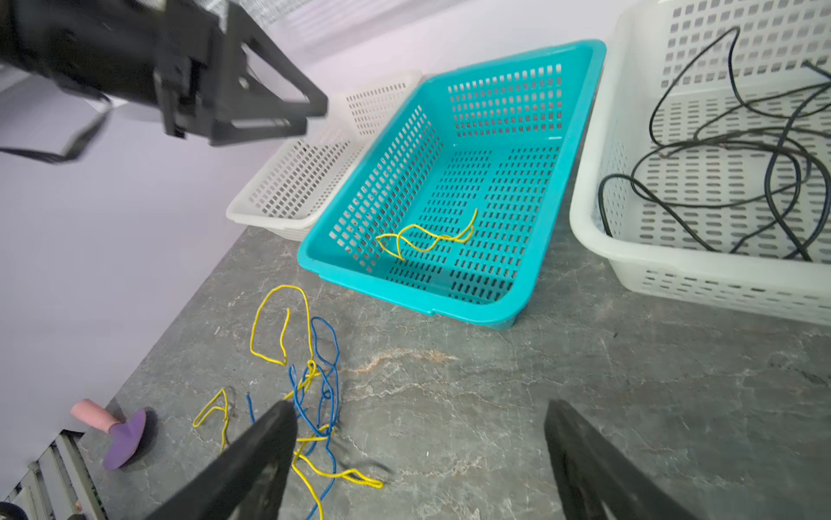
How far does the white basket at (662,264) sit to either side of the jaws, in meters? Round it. Probably 0.14 meters to the right.
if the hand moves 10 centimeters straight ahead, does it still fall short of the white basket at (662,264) no
